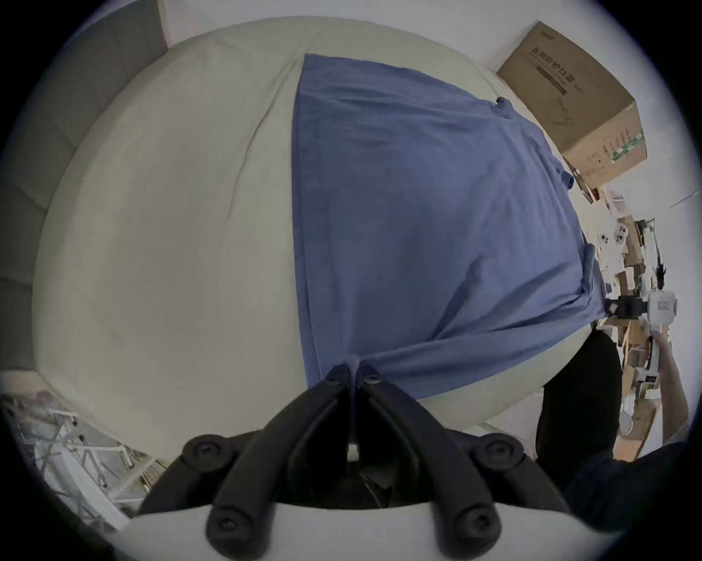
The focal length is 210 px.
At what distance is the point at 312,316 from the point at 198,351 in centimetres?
9.0

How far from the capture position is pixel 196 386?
0.116 meters

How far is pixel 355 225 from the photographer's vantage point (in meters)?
0.169

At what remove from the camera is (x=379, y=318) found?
156 millimetres

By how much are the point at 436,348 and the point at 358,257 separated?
98 mm

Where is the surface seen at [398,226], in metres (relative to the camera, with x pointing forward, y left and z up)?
(0.175, -0.041, 0.049)

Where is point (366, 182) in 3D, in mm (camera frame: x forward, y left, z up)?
(179, -14, 92)

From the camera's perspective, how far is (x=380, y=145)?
191 millimetres

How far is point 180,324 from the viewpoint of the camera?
0.117 m

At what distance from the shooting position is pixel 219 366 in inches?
4.86

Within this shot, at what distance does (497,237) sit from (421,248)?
0.106 m

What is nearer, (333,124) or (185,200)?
(185,200)

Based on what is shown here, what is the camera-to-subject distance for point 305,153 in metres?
0.171

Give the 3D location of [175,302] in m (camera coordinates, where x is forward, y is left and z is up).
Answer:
(0.118, 0.131, -0.015)

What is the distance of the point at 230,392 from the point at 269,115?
0.255m

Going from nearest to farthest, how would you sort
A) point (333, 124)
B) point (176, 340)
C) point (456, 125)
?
point (176, 340), point (333, 124), point (456, 125)

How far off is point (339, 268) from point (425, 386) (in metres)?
0.125

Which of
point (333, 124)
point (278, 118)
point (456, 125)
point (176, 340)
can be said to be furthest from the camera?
point (456, 125)

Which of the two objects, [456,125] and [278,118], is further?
[456,125]

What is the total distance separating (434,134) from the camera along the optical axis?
0.206 meters

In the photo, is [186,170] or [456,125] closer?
[186,170]

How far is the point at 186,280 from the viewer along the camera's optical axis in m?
0.122

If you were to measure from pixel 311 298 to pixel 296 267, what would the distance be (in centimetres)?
2.5
